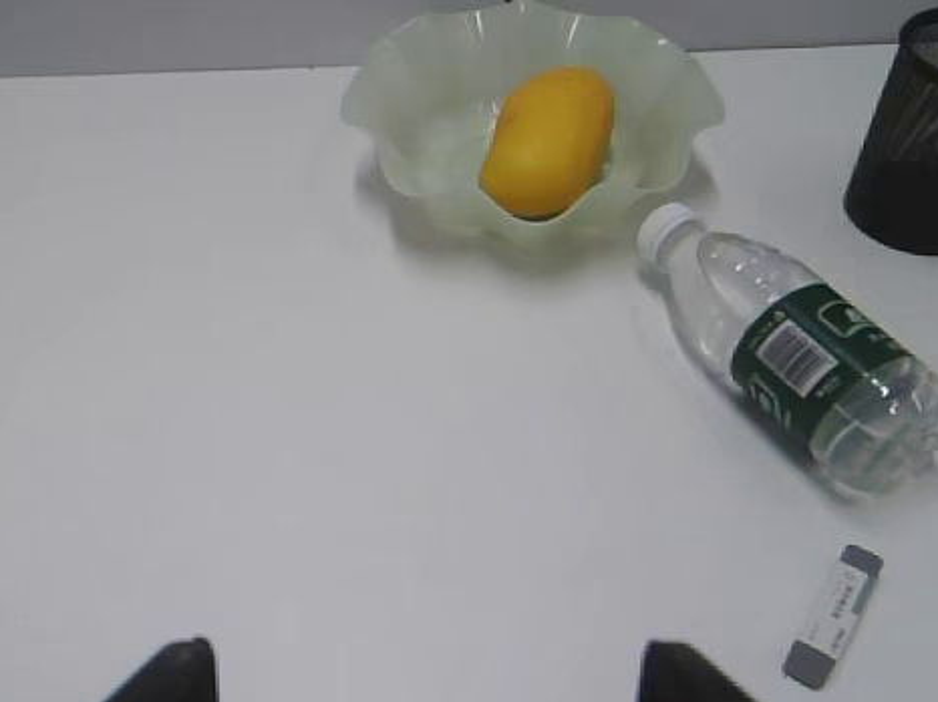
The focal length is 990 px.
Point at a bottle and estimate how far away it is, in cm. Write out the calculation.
Position in the image: (773, 332)
Endpoints: (642, 226), (925, 465)
Size in pixels = √((925 − 642)² + (465 − 226)²) = 370 px
True size ≈ 17.8 cm
Distance = focal length × true size ÷ size in pixels = 990 × 17.8 ÷ 370 = 47.6 cm
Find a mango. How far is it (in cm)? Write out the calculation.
Position in the image: (554, 125)
Endpoints: (496, 123), (605, 158)
Size in pixels = √((605 − 496)² + (158 − 123)²) = 114 px
True size ≈ 6.5 cm
Distance = focal length × true size ÷ size in pixels = 990 × 6.5 ÷ 114 = 56.4 cm
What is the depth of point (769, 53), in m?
0.680
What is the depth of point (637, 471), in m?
0.448
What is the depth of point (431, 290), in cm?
53.2
